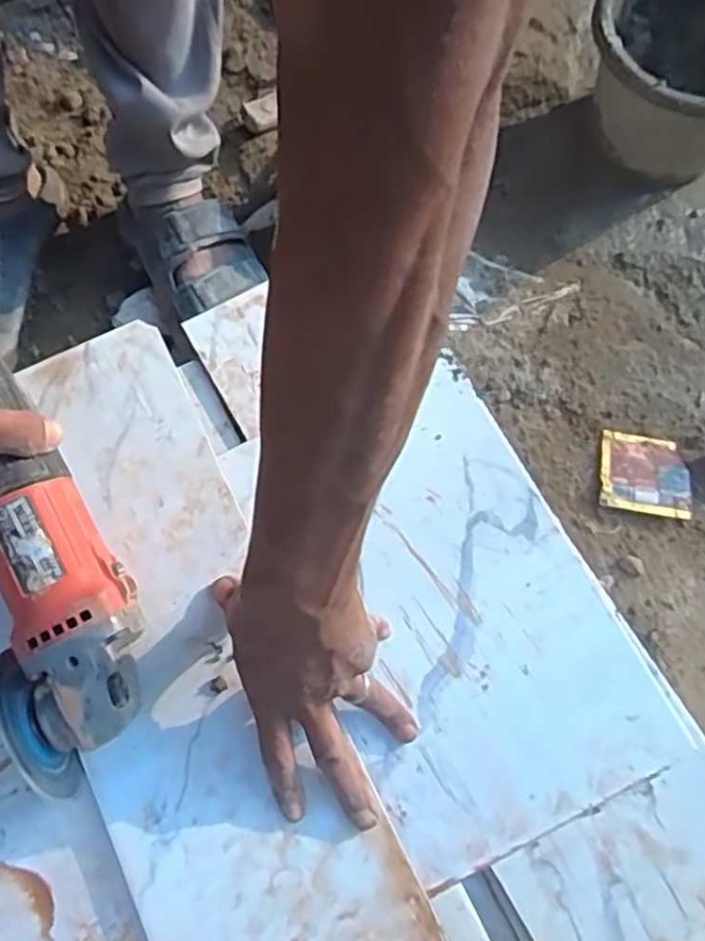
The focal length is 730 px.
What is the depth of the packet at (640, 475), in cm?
73.2
